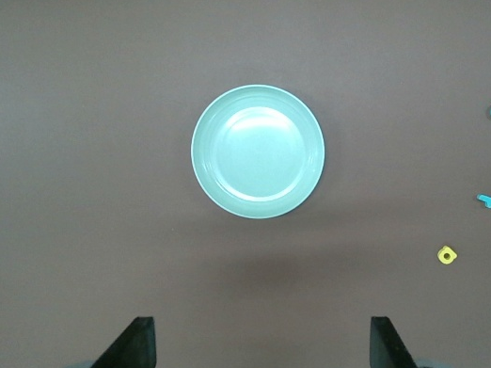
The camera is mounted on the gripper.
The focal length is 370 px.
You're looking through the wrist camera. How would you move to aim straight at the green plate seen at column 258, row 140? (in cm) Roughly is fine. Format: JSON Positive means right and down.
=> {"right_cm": -3, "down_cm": -10}
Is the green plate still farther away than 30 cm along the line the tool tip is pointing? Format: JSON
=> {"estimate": true}
